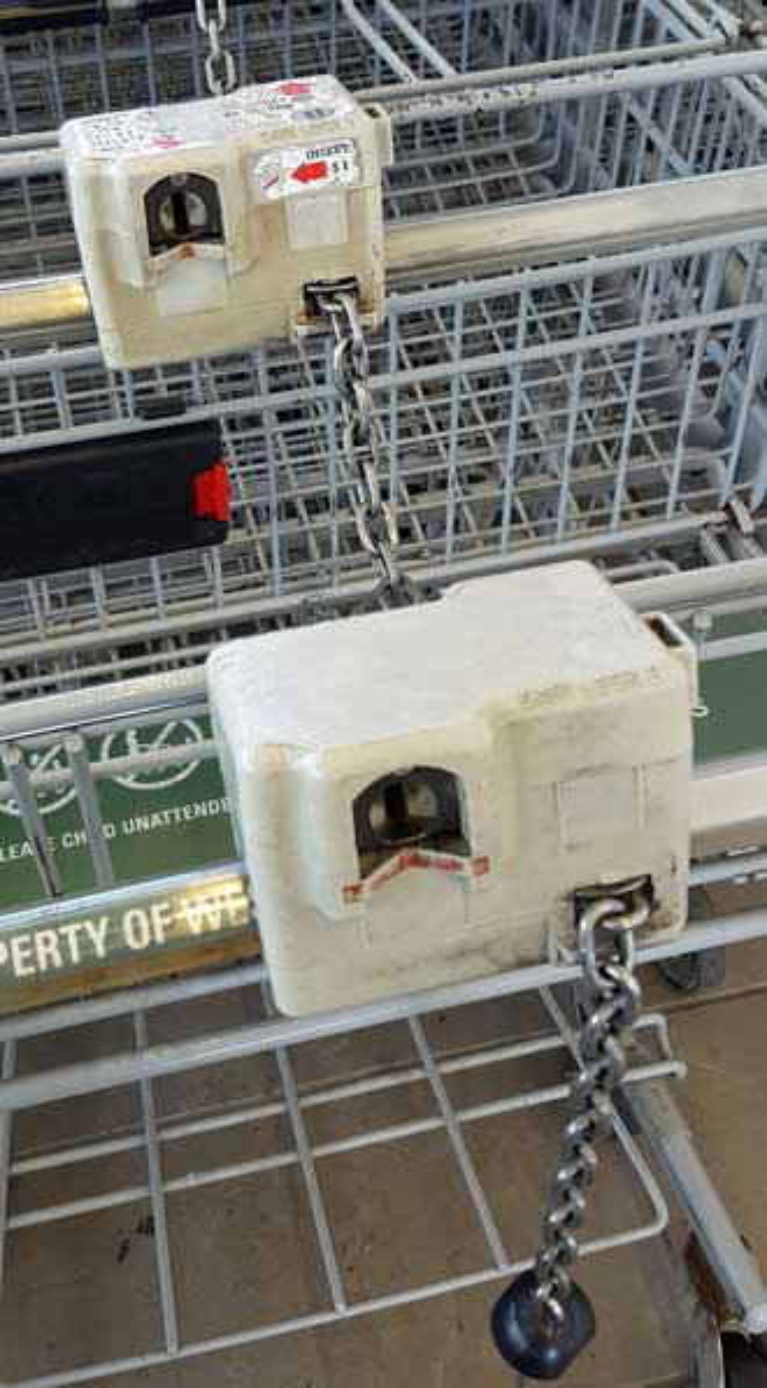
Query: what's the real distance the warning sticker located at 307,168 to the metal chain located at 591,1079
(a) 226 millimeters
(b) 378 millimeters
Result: (b) 378 millimeters
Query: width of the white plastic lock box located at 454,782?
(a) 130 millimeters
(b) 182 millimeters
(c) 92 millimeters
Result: (a) 130 millimeters
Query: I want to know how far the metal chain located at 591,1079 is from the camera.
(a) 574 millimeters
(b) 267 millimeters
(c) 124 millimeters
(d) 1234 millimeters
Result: (a) 574 millimeters
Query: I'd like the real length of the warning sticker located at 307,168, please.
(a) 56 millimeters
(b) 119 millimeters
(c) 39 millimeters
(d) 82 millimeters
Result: (c) 39 millimeters
